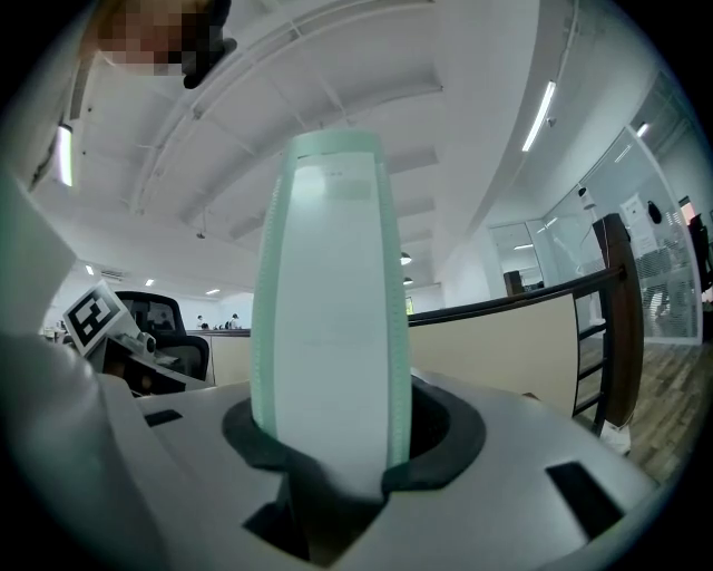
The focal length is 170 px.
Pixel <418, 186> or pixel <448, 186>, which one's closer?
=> pixel <448, 186>
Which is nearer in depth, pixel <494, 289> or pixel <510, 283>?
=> pixel <510, 283>
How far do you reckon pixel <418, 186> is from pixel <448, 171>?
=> 1.00 m
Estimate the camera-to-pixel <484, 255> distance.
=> 2.47 m
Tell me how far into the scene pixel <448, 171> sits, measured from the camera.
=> 2.27 m
